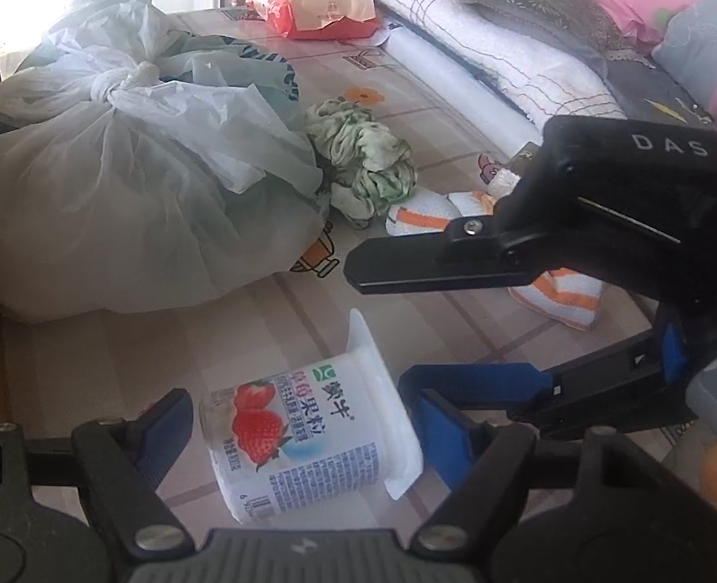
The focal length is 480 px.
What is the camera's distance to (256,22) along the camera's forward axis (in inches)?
21.02

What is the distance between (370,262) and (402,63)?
44.0cm

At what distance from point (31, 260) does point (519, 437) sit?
19.4 centimetres

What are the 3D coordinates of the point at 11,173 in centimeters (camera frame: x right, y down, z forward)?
(-14.8, -5.1, 16.3)

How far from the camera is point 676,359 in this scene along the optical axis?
4.89 inches

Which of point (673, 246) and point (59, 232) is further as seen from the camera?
point (59, 232)

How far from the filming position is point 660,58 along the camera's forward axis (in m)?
0.716

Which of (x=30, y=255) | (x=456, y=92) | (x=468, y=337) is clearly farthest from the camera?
(x=456, y=92)

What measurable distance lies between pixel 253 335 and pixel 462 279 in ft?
0.435

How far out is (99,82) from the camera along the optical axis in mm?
189

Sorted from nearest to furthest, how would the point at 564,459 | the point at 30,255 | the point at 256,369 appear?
the point at 564,459 < the point at 30,255 < the point at 256,369

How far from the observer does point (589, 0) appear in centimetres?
70.5

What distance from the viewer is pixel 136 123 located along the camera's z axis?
0.196 m

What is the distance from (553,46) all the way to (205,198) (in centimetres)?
36.7

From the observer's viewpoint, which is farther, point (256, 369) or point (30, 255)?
point (256, 369)

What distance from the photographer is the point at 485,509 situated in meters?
0.069

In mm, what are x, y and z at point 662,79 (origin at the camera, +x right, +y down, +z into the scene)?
(566, -377, 689)

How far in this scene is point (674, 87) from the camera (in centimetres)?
67.9

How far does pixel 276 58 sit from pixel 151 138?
0.375 feet

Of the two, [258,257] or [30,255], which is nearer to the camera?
[30,255]

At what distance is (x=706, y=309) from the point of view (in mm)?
113

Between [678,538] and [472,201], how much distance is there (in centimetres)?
23.1

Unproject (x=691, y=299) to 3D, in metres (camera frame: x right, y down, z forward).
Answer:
(0.094, 0.002, 0.112)
